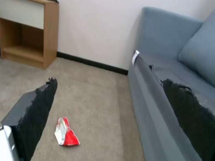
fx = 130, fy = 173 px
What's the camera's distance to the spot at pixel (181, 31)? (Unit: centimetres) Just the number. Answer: 120.3
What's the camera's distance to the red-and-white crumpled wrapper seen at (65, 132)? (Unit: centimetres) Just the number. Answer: 63.6
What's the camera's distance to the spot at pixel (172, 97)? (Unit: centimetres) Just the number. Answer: 11.7
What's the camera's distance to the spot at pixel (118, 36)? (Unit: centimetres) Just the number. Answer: 139.1
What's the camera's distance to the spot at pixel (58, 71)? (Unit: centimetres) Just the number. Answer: 119.4
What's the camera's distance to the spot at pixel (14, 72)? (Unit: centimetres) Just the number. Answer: 99.8
